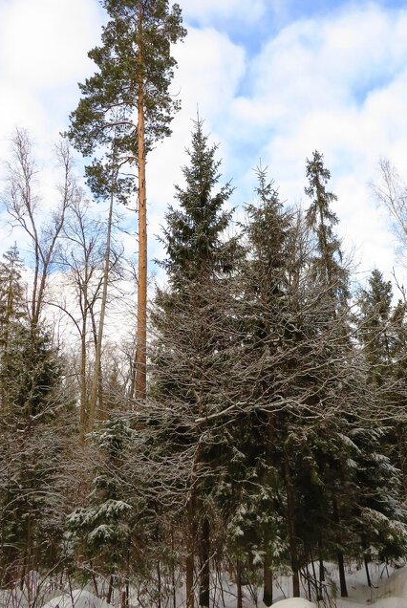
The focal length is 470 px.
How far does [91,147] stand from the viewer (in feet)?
44.2

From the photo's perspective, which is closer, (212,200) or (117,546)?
(117,546)

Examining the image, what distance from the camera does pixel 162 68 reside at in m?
13.4

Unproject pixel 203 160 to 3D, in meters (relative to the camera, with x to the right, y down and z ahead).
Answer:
(-0.01, -3.47, 11.09)

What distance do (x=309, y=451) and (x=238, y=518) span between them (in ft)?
5.89

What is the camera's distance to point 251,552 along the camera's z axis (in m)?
8.23

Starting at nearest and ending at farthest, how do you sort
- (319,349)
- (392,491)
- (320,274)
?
(319,349), (320,274), (392,491)

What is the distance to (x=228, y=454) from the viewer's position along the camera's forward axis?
355 inches

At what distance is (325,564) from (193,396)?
35.8ft

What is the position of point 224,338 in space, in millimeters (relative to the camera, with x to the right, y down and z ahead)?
(433, 690, 9380)

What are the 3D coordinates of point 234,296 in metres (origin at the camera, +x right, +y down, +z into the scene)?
(0.62, -0.15, 9.27)

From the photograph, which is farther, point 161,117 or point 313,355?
point 161,117

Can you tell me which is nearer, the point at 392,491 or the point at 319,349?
the point at 319,349

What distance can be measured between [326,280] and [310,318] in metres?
0.97

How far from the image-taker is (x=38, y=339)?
1218 centimetres

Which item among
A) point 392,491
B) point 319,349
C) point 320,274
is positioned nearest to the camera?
point 319,349

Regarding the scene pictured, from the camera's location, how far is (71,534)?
9291 mm

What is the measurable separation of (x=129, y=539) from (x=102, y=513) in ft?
2.85

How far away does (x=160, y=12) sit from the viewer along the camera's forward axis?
13.5 m

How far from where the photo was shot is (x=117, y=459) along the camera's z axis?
9.37 metres

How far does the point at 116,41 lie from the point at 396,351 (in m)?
12.4

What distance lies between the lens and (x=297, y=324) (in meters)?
8.99

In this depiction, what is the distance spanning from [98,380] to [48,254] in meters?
6.76
